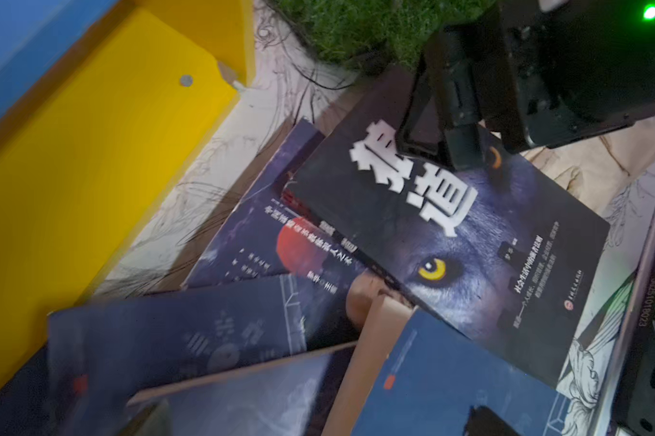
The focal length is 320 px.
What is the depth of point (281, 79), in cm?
27.9
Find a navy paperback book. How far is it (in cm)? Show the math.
Location: (487, 244)
Edges: (335, 129), (580, 313)
Size in the image = √((580 - 335)² + (313 - 129)²) = 306 px
Actual size ≈ 21.5 cm
Depth = focal length · actual size / size in the image = 320 · 21.5 / 306 = 22.5 cm
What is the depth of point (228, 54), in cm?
25.2
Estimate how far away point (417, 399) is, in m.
0.175
